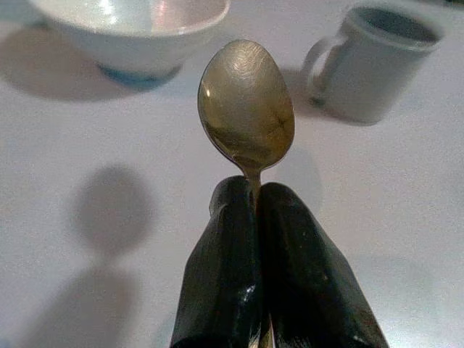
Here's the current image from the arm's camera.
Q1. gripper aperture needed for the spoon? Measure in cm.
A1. 4.9

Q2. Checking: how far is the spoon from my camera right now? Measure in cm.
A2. 11.8

